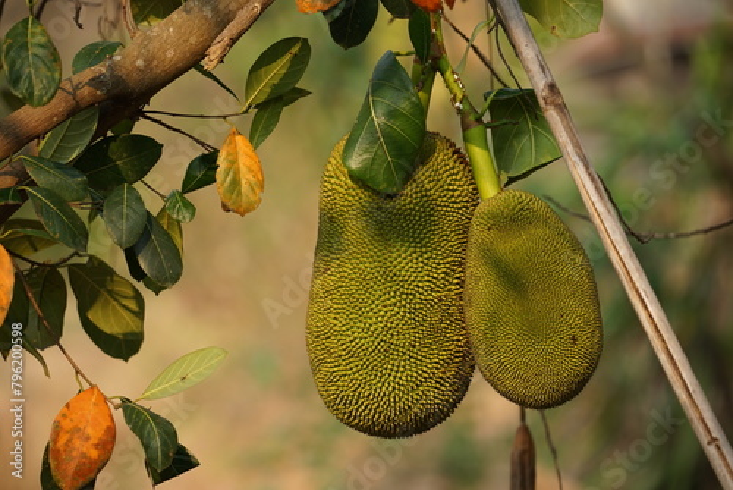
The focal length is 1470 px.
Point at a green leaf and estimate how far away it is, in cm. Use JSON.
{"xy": [386, 129], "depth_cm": 167.8}
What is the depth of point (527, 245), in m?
1.693
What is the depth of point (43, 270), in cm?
179.0
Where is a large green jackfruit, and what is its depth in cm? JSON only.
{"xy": [392, 295], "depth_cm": 171.5}
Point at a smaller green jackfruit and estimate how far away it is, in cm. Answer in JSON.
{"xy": [529, 302], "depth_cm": 167.0}
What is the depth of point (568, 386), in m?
1.667
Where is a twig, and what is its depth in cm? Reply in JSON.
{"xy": [49, 326], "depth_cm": 155.4}
